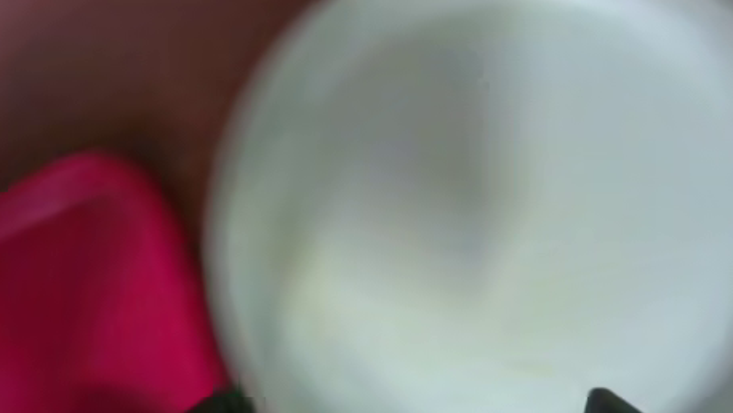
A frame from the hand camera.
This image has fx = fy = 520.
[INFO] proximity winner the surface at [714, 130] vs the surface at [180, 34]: the surface at [714, 130]
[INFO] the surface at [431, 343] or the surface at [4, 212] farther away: the surface at [4, 212]
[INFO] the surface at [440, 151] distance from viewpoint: 17.3 centimetres
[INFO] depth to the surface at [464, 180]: 17.0 centimetres
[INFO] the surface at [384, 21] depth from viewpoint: 16.8 centimetres
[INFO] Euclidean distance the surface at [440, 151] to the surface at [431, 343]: 6.7 centimetres
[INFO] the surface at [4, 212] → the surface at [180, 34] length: 14.4 centimetres
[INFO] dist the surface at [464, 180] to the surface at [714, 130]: 7.3 centimetres
